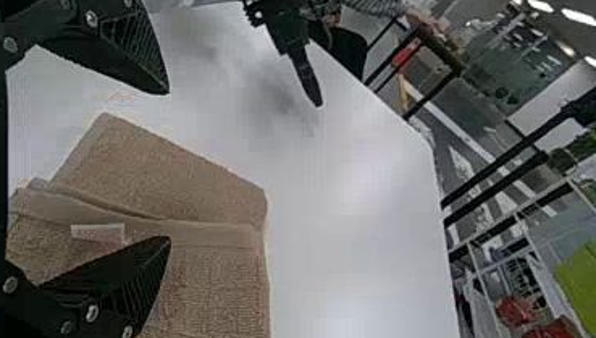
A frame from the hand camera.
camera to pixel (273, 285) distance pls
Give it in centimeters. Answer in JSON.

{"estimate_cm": 34.1}

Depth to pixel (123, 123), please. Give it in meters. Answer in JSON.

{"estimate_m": 0.316}

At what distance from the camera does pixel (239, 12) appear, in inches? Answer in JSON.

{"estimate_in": 28.9}

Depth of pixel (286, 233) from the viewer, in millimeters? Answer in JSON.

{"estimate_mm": 398}

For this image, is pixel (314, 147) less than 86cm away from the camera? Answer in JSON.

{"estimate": true}

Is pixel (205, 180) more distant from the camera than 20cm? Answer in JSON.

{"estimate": true}

